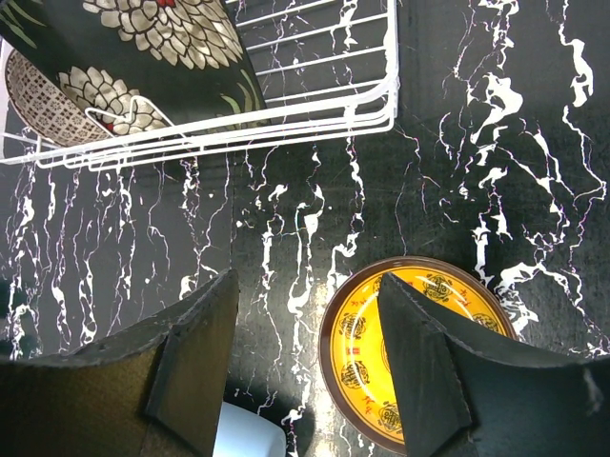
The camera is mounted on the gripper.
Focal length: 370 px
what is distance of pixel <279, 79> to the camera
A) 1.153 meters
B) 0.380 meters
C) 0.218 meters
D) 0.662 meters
B
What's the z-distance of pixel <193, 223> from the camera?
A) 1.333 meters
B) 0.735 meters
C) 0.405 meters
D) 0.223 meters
C
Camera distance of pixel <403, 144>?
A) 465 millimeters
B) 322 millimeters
B
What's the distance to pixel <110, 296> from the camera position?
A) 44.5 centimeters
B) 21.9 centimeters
A
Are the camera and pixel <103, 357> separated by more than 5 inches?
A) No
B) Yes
A
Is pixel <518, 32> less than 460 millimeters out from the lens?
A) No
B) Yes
B
